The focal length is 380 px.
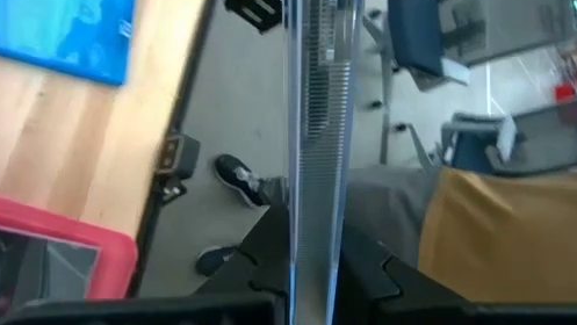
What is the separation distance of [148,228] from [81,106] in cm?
15.5

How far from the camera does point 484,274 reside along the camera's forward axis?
65.8 centimetres

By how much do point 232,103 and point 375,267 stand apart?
5.202 ft

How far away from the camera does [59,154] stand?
0.378 metres

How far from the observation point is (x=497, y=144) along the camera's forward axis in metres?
1.906

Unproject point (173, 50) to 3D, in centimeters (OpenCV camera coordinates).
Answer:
(-15.1, -14.6, 48.2)

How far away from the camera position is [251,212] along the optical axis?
1568mm

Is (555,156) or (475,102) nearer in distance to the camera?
(555,156)

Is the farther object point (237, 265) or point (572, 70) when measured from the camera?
point (572, 70)

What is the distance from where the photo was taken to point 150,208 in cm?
43.9

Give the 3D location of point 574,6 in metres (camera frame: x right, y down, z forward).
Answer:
(1.334, -0.732, 1.787)

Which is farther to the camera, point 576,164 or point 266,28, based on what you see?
point 576,164

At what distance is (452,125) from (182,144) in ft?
6.721

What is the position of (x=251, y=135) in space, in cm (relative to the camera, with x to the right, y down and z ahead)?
(-16.7, -12.1, 166.4)

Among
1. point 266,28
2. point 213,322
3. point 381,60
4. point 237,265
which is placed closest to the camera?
point 213,322

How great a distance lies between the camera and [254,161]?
1664mm

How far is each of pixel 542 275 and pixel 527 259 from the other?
2.9 cm

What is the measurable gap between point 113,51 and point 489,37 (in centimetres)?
205.5

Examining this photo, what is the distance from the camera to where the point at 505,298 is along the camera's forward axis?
633 millimetres

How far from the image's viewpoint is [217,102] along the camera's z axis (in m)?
1.556

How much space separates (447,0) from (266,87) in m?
1.209

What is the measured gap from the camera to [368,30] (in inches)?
89.31

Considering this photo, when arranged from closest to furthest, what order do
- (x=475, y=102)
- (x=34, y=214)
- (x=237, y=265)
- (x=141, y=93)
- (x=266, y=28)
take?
1. (x=237, y=265)
2. (x=34, y=214)
3. (x=141, y=93)
4. (x=266, y=28)
5. (x=475, y=102)
